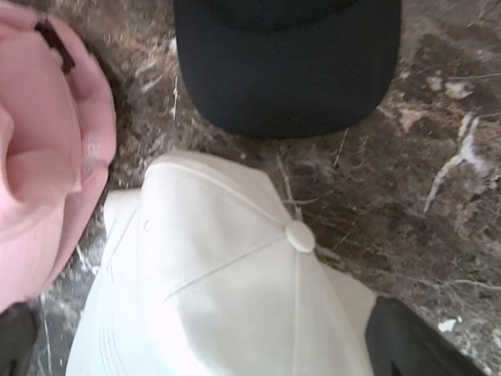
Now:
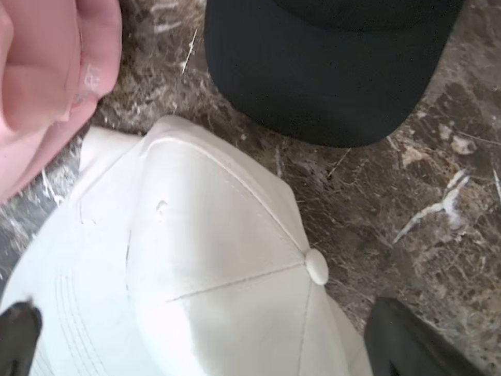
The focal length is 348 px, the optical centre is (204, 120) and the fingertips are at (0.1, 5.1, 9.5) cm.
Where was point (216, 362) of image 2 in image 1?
[209, 348]
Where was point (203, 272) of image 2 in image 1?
[185, 268]
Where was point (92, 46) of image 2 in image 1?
[90, 121]
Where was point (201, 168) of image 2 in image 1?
[173, 179]
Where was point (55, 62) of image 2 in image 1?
[57, 142]
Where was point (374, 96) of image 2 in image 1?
[347, 74]
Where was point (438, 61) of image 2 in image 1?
[400, 22]
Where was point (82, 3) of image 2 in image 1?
[77, 90]
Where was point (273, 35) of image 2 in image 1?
[237, 54]
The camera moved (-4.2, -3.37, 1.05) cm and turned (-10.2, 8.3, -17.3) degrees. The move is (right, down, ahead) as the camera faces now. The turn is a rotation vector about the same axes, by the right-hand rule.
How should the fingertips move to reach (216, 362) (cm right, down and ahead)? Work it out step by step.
In image 1: (209, 348)
Lens distortion: small
Corrected for the turn = (209, 348) rotated by (10.2, -8.3, 17.3) degrees = (106, 257)
Parallax in x = 106 - 216 = -110 px
Pixels from centre = 106 - 204 = -98 px
Depth = (focal length * move right - pixels from centre * move ahead) / parallax = (348 * (-4.2) - (-98) * 1.05) / (-110) = (-1461.6 - (-102.9)) / (-110) = -1358.7 / (-110) = 12.4 cm
Right of the camera: about 0.4 cm
Down from the camera: about 8.0 cm
From the fingertips = (right, down, depth) - fingertips = (0.4, 8.0, 12.4) - (0.1, 5.1, 9.5) = (0.3, 2.9, 2.9) cm
Is that point where the fingertips would close? no
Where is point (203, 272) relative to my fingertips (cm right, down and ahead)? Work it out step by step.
In image 1: (185, 268)
Lens distortion: small
Corrected for the turn = (185, 268) rotated by (10.2, -8.3, 17.3) degrees = (104, 184)
Parallax in x = 104 - 203 = -99 px
Pixels from centre = 104 - 204 = -100 px
Depth = (focal length * move right - pixels from centre * move ahead) / parallax = (348 * (-4.2) - (-100) * 1.05) / (-99) = (-1461.6 - (-105)) / (-99) = -1356.6 / (-99) = 13.7 cm
Right of the camera: about -0.1 cm
Down from the camera: about 5.6 cm
From the fingertips = (right, down, depth) - fingertips = (-0.1, 5.6, 13.7) - (0.1, 5.1, 9.5) = (-0.2, 0.5, 4.2) cm
Is that point where the fingertips would close? no
